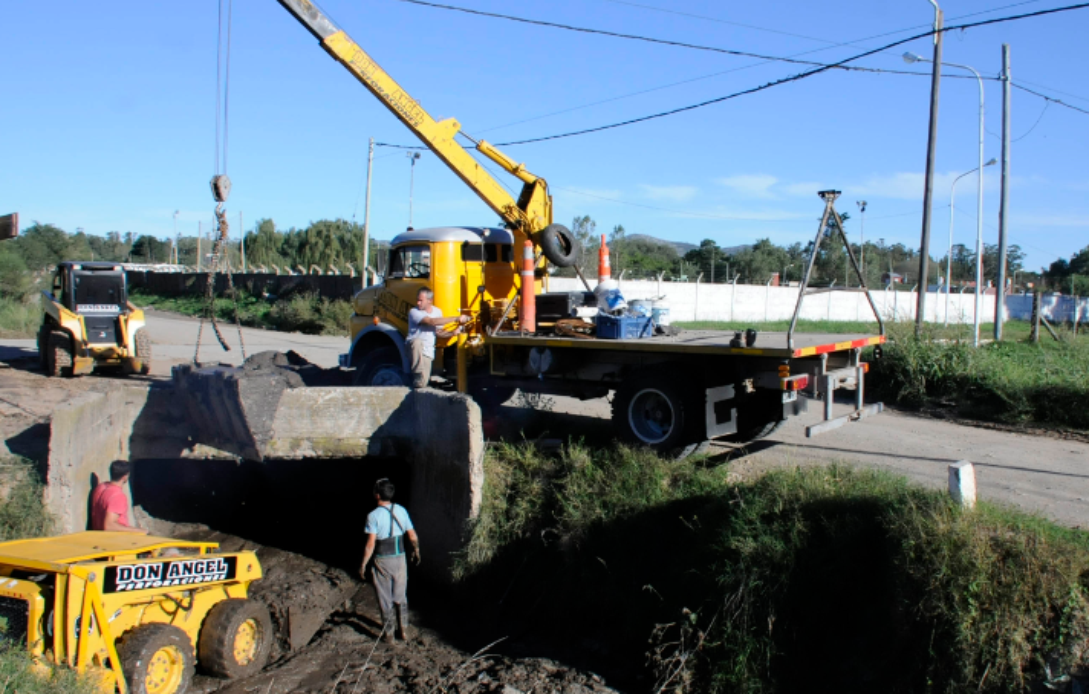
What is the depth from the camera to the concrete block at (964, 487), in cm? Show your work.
Edge pixels: (960, 460), (964, 509)
Real span parallel to the image plane ≈ 31.8 cm
Span in pixels = sqrt((964 - 960)^2 + (509 - 460)^2) = 49 px
Focal length ≈ 780 px
Distance from the camera = focal length * real span / span in pixels = 780 * 31.8 / 49 = 506.2 cm
